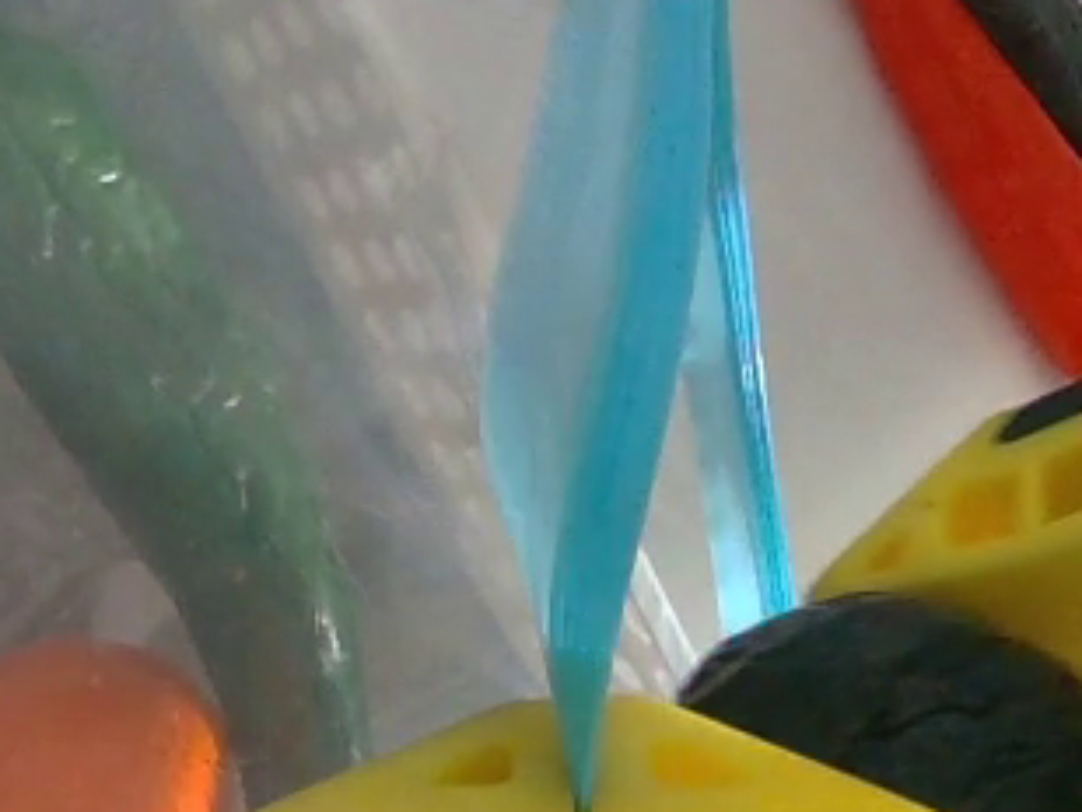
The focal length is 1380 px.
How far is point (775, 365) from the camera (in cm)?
34.9
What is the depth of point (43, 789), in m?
0.193
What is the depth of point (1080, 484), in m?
0.167
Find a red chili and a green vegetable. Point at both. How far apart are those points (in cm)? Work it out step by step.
Red chili: pixel (1076, 271), depth: about 37.9 cm
Green vegetable: pixel (64, 253), depth: about 25.8 cm
Gap across the image: about 23.7 cm
Depth gap = 37.9 - 25.8 = 12.1 cm
Distance = sqrt(gap across the image^2 + depth gap^2) = sqrt(23.7^2 + 12.1^2) = 26.6 cm
